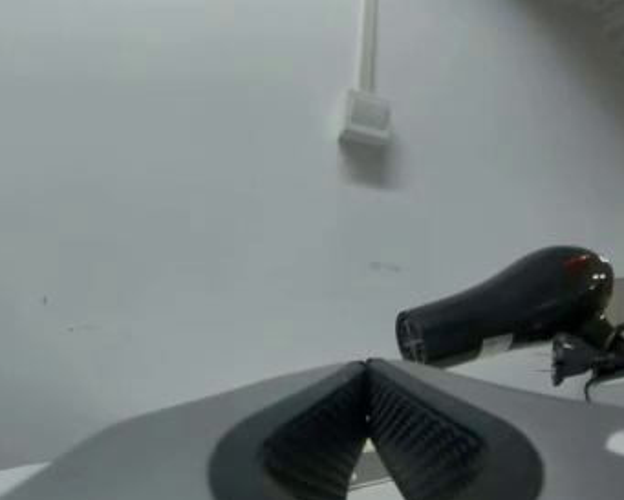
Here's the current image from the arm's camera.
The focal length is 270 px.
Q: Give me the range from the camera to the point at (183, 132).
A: Close to 40.9 cm.
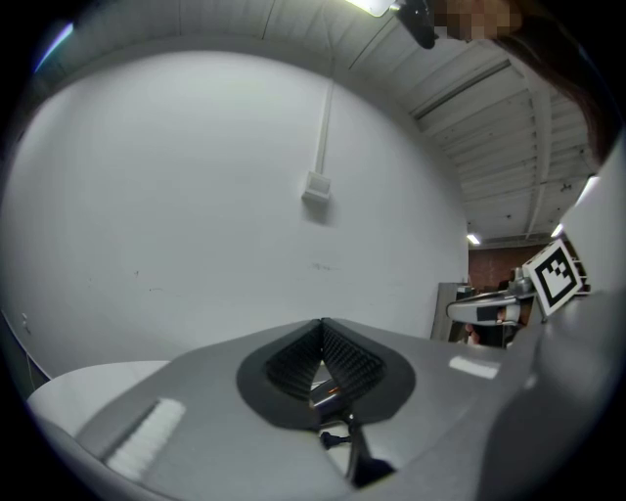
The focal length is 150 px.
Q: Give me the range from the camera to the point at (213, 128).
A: Close to 35.9 cm.
